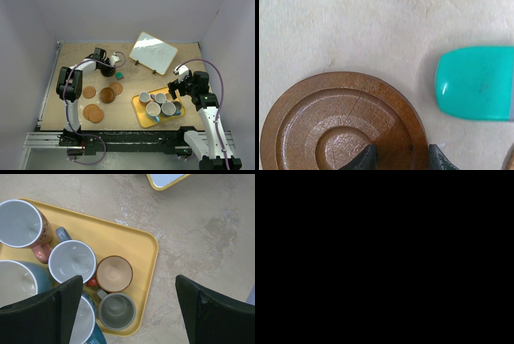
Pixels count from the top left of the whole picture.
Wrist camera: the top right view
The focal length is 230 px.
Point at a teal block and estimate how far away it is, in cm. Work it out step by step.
Location: (484, 83)
Edge pixels: (483, 46), (483, 120)
Span in pixels = 120 - 46 = 74 px
True span ~ 4.2 cm
Distance = focal length * true span / span in pixels = 230 * 4.2 / 74 = 13.1 cm
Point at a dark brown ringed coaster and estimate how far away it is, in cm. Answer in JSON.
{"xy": [324, 133], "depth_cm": 14.4}
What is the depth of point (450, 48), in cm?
14.5
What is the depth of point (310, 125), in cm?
14.2
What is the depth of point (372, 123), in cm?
14.2
